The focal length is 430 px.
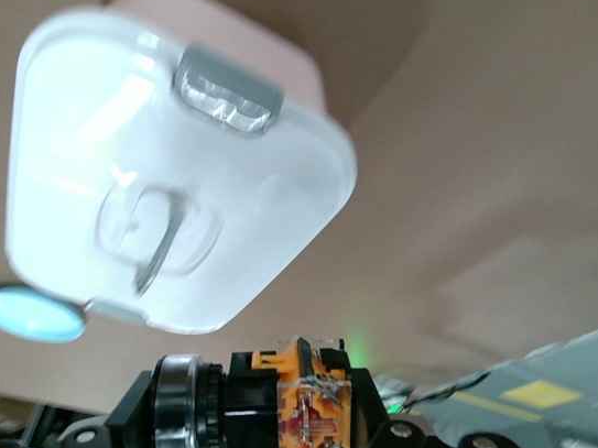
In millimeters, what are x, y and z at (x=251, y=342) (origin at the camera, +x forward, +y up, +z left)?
(856, -241, 96)

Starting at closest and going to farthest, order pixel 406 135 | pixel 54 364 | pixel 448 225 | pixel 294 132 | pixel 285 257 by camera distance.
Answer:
pixel 294 132
pixel 285 257
pixel 406 135
pixel 448 225
pixel 54 364

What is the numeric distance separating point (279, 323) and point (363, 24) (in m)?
0.554

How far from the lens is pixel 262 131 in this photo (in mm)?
274

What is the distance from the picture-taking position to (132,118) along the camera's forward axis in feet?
0.886

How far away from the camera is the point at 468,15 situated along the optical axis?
37.1cm

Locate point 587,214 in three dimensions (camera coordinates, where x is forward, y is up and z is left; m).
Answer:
(0.548, 0.012, -0.364)

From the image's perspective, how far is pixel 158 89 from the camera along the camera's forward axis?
0.832ft

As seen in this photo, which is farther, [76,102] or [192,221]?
[192,221]

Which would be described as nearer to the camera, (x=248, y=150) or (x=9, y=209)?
(x=248, y=150)

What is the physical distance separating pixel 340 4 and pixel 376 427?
1.146ft

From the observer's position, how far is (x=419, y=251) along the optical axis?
61.7cm

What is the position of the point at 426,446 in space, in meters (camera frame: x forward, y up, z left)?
(0.110, -0.058, -0.033)

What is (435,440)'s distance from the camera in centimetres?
11.4

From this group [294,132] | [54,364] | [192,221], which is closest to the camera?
[294,132]

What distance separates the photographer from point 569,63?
0.401 m

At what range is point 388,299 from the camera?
28.28 inches

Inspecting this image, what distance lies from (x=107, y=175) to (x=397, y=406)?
3.348 feet

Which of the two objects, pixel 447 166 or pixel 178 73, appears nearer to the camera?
pixel 178 73

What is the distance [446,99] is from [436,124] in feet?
0.101

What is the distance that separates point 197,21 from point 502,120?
319mm

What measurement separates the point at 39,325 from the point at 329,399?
0.876 m

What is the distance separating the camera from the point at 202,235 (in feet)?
1.180
